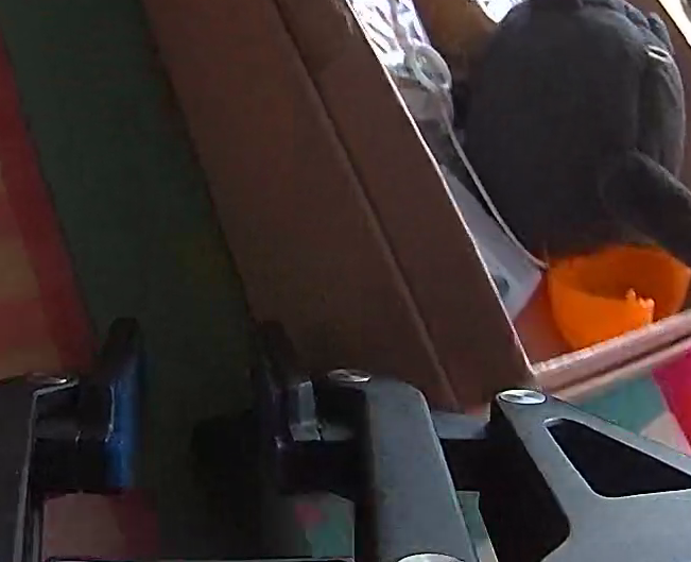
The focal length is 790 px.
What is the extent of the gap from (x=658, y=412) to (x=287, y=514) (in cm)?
16.2

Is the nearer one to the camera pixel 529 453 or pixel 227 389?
pixel 529 453

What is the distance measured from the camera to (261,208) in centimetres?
18.9

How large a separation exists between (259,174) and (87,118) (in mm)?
51

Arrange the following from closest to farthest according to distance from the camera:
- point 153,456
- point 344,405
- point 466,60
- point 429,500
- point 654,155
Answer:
point 429,500
point 344,405
point 153,456
point 654,155
point 466,60

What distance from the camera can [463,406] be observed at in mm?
145

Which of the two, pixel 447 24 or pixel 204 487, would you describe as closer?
pixel 204 487

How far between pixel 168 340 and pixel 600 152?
127 mm

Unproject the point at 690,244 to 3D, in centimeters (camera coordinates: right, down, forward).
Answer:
(9.2, -0.6, 19.8)

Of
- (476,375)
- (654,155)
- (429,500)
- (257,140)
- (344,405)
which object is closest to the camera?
(429,500)

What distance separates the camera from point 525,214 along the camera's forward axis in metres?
0.23

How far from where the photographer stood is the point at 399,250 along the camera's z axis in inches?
6.10

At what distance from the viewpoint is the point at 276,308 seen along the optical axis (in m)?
0.19

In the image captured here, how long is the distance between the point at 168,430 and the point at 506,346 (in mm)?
77

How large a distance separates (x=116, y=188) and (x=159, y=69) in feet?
0.16

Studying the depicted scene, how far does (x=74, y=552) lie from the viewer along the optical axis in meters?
0.14

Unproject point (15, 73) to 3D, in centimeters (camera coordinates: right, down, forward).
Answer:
(-8.6, -5.3, 19.0)

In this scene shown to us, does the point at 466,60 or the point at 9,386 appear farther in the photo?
the point at 466,60

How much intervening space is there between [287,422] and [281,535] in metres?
0.08

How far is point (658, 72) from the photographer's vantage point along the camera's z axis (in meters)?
0.22

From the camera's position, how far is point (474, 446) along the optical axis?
0.10 m

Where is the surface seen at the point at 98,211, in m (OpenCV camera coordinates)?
(-0.060, -0.016, 0.186)

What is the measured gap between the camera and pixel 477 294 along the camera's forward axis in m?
0.14
